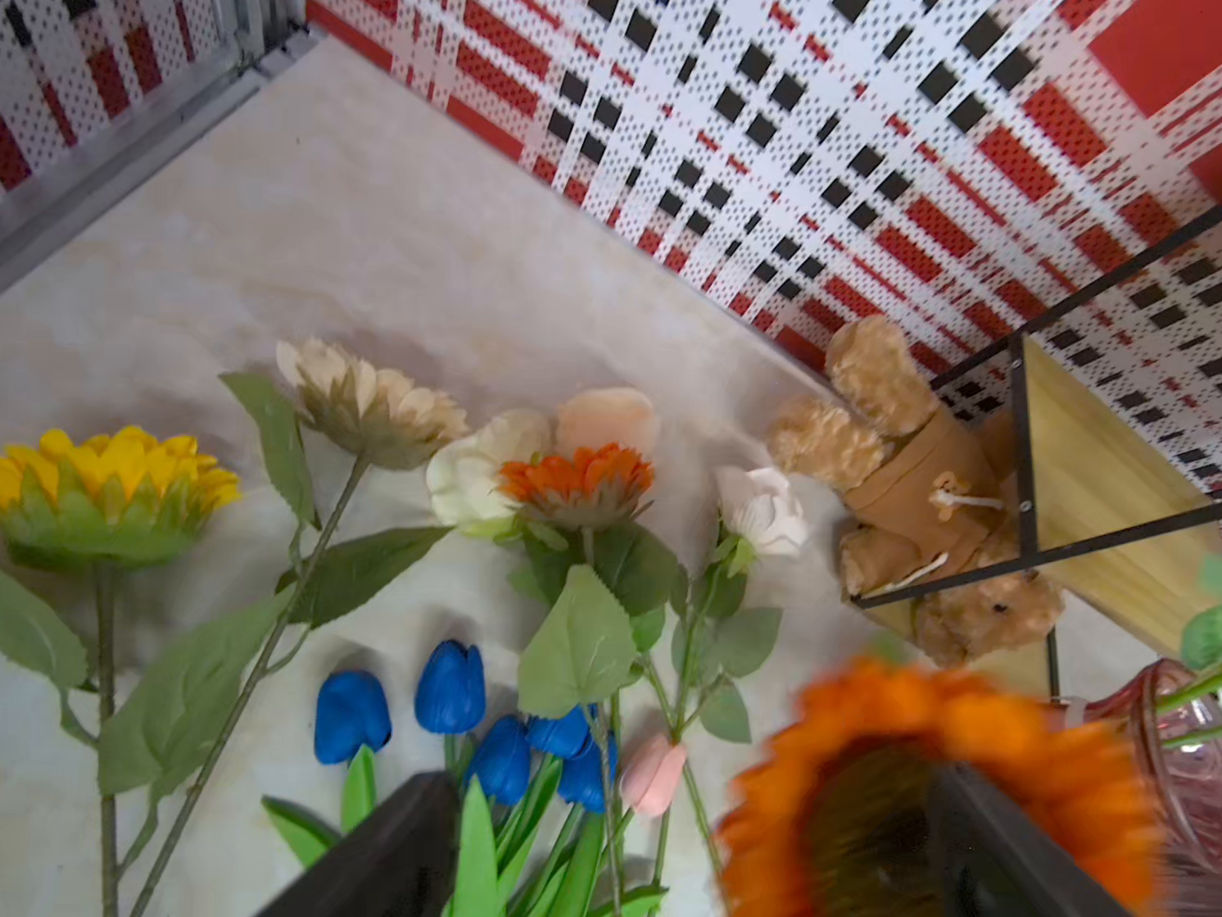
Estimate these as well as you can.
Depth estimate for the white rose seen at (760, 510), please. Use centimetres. 41
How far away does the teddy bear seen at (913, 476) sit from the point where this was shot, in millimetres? 460
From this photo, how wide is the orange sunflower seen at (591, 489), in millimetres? 41
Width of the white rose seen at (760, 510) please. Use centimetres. 6
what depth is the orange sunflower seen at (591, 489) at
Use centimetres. 31
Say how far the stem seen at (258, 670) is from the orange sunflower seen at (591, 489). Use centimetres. 18
